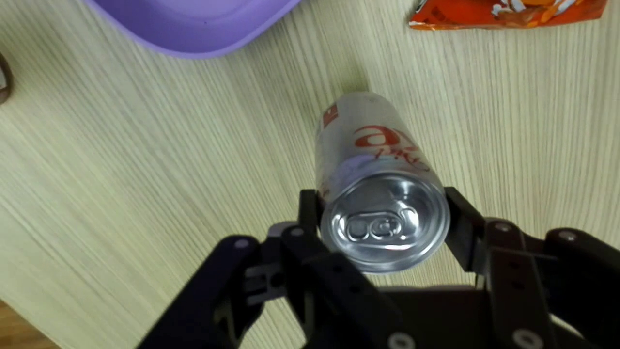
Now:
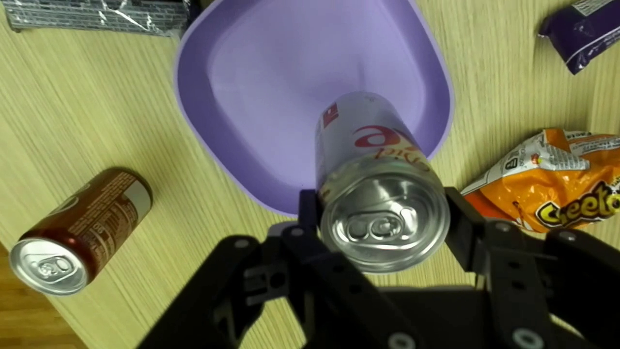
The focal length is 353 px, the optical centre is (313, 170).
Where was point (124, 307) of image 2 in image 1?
[29, 242]
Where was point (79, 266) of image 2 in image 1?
out of view
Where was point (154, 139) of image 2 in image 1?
out of view
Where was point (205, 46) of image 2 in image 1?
out of view
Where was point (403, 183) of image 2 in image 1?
moved
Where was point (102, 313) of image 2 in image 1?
[5, 254]
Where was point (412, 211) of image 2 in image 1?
moved
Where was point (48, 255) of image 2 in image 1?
out of view
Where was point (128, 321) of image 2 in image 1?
[40, 261]
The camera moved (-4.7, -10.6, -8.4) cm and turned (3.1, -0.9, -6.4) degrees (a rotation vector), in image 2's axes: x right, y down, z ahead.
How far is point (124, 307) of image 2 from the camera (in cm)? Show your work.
Same point in image 1: (29, 242)
Lens distortion: small
Corrected for the turn = (29, 242) rotated by (-3.1, 0.9, 6.4) degrees = (28, 229)
Shift in x = 28 − 124 = -96 px
Pixels from centre = 28 − 313 = -285 px
Depth = (focal length × move right − pixels from centre × move ahead) ÷ shift = (353 × (-4.7) − (-285) × (-8.4)) ÷ (-96) = (-1659.1 − 2394) ÷ (-96) = -4053.1 ÷ (-96) = 42.2 cm
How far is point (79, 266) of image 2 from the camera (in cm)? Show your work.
Same point in image 1: out of view, so can't triangulate
Estimated depth ≈ 25.1 cm
